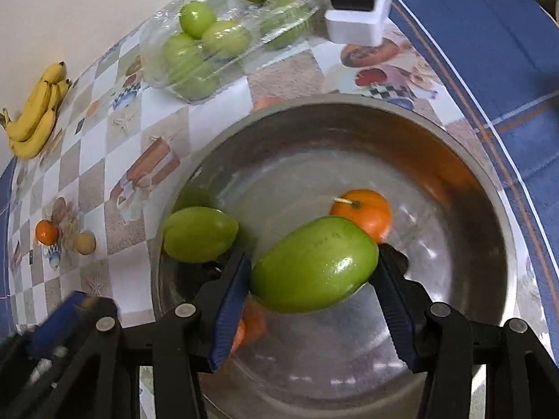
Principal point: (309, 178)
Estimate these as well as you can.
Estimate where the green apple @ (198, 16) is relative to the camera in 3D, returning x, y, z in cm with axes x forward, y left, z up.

24.2, 11.9, 18.2

